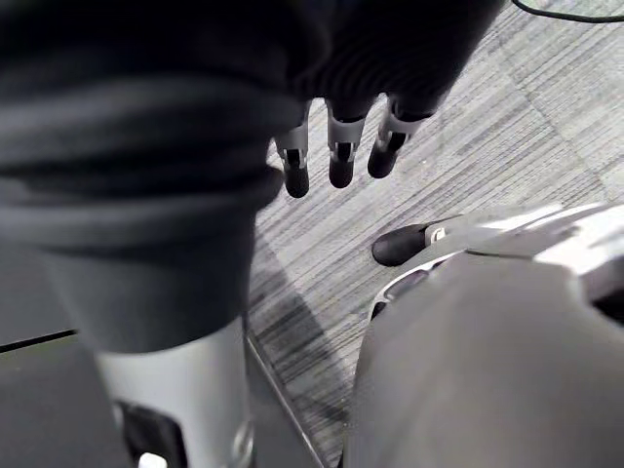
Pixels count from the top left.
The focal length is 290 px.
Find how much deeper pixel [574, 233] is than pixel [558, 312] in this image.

3.9cm.

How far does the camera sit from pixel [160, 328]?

6.4cm.

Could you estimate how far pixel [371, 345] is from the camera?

14.4cm.

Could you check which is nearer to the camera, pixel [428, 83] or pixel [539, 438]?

Pixel [539, 438].

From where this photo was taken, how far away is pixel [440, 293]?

13.2cm.

